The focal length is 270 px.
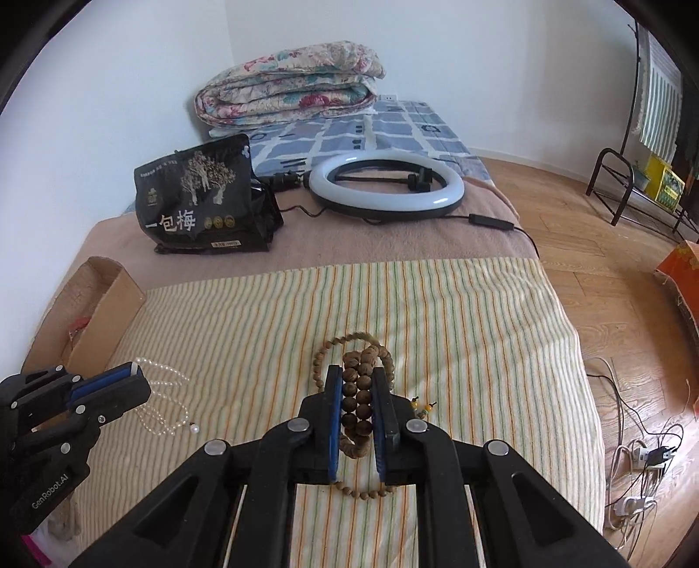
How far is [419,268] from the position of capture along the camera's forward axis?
0.29m

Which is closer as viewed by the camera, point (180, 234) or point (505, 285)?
point (505, 285)

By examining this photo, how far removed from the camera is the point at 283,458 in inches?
2.55

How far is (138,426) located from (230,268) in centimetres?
22.3

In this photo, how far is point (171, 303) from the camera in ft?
0.94

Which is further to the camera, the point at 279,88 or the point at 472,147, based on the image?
the point at 472,147

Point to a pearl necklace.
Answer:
(168,409)

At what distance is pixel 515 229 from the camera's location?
1.107 feet

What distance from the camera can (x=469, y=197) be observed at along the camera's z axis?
386 millimetres

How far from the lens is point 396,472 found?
6.6 cm

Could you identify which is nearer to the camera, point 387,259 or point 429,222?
point 387,259

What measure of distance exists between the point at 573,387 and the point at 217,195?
0.45m

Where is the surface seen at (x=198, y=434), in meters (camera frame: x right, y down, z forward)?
(-0.135, 0.116, 0.189)

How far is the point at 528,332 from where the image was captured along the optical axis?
0.22 m

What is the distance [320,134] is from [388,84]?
0.79 metres

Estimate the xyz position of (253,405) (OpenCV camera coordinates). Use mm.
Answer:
(-83, 87, 206)

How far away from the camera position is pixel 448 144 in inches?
24.16

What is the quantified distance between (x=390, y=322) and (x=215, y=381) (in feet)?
0.57
